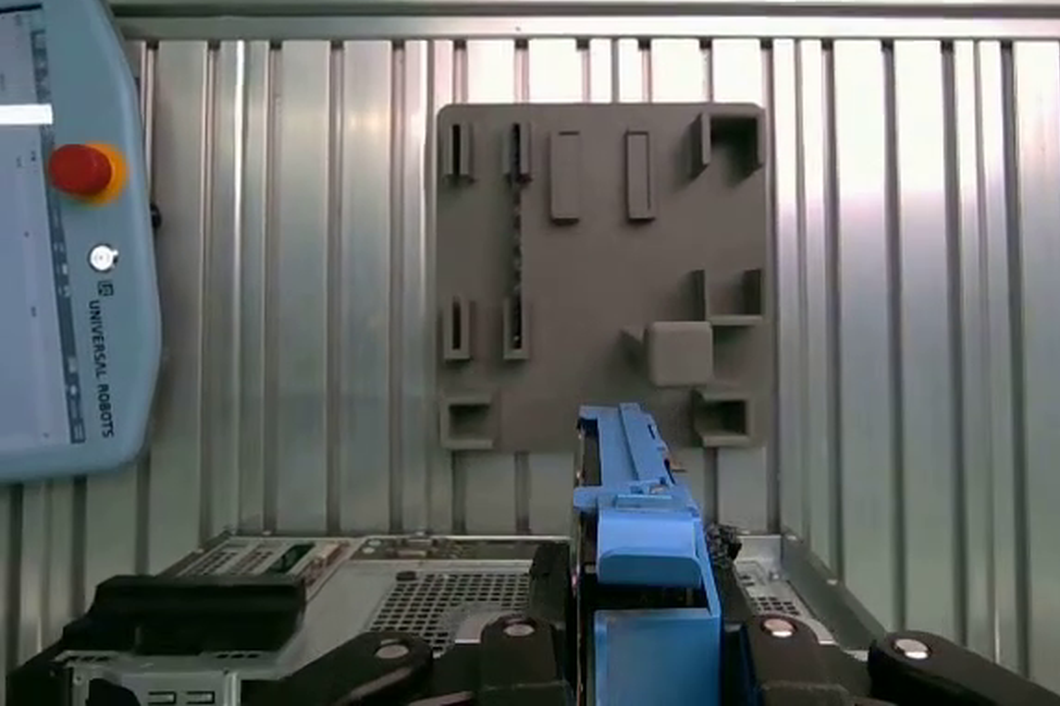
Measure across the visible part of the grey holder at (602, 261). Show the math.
True span ≈ 20.1 cm
Edges: (435, 279), (768, 272)
Span in the image = √((768 - 435)² + (279 - 272)²) = 333 px
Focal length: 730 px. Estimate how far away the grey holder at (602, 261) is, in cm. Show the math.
Distance = focal length · true span / span in the image = 730 · 20.1 / 333 = 44.1 cm
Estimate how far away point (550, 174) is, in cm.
44.8
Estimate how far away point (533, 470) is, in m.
0.457
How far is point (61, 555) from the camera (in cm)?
45.2
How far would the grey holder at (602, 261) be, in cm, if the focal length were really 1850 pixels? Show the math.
Distance = focal length · true span / span in the image = 1850 · 20.1 / 333 = 111.7 cm
